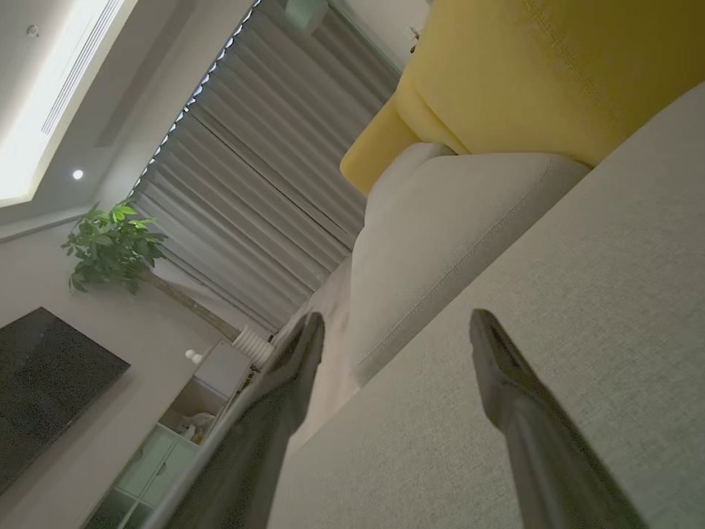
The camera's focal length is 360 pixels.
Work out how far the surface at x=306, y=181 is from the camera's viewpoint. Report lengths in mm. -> 3715 mm
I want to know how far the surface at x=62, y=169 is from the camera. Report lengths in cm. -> 326.1 cm
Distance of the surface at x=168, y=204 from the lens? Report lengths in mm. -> 3868 mm
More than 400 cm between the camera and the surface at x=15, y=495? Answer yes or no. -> no
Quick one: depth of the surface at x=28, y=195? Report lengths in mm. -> 2882 mm
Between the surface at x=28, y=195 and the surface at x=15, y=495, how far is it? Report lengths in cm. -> 208.1 cm
